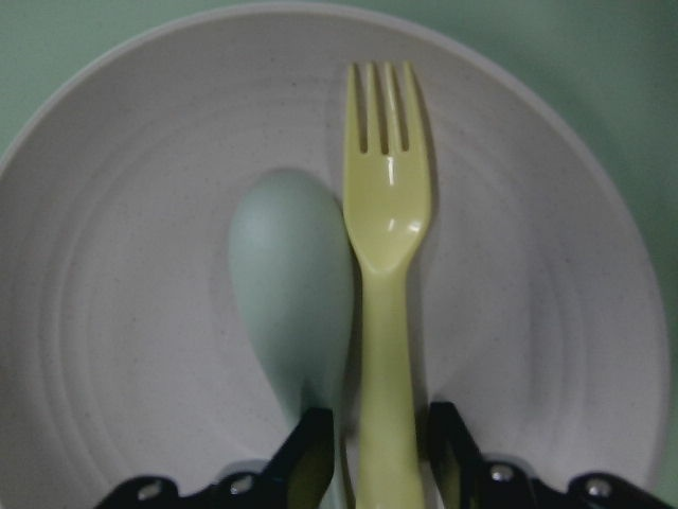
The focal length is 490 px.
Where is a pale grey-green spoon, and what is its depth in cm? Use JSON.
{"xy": [291, 276], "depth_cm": 13.5}
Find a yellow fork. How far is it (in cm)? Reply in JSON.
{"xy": [387, 244], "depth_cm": 14.0}
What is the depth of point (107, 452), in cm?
16.7
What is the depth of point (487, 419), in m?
0.149
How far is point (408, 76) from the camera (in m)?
0.130
